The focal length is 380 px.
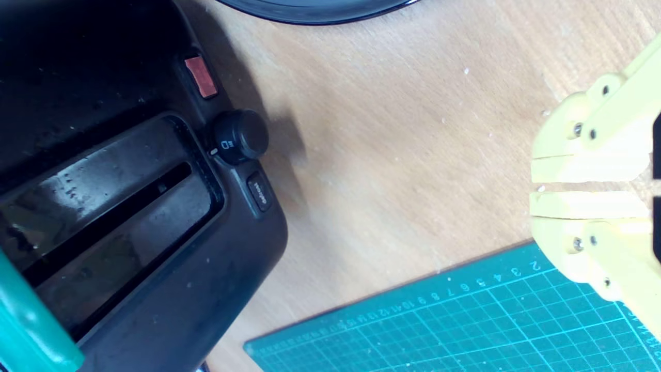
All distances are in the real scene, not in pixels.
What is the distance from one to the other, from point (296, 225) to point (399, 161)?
0.122m

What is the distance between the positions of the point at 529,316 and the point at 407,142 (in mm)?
163

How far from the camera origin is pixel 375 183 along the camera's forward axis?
29.6cm

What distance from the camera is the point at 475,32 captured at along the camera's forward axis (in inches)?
8.58

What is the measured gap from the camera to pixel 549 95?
0.218 m

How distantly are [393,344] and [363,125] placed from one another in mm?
224

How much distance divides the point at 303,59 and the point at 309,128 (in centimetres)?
5.1

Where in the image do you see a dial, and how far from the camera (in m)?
[238, 137], 0.243 m

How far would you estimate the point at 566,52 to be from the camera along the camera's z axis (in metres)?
0.205

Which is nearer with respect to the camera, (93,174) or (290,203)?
(93,174)

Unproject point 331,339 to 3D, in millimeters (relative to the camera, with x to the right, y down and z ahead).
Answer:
(13, 156, 416)

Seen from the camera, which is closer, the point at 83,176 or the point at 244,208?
the point at 83,176

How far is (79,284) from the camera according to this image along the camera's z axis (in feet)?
0.548

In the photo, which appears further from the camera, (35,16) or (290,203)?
(290,203)

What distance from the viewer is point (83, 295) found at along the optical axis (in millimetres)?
168

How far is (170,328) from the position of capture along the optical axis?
20.5 centimetres

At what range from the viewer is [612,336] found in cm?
27.1

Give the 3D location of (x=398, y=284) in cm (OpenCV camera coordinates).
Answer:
(6.9, 8.0, 34.0)
